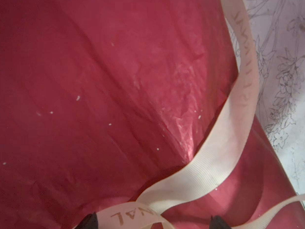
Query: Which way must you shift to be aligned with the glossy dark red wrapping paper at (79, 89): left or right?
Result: left
